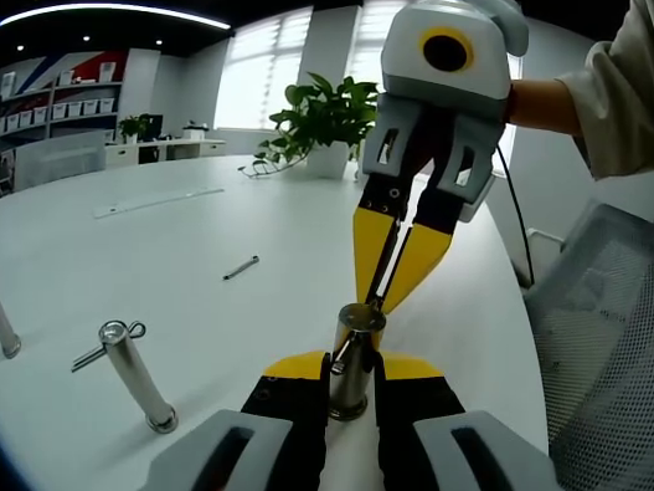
1. Distance from camera: which is greater, the potted plant near (319, 121) or the short metal pin near (353, 351)?
The potted plant
2. Guess how far the surface at (263, 244) is from the lens. A rough figure will do.
0.31 meters
3. Between the surface at (148, 392) and the surface at (448, 376), which is nearer the lens?
The surface at (148, 392)
4. What's the range from the camera to the surface at (176, 385)? A rough figure will do.
0.12 meters
5. I'm wondering how far the potted plant near (319, 121) is from the short metal pin near (353, 351). A rough figure will do.
0.78 meters
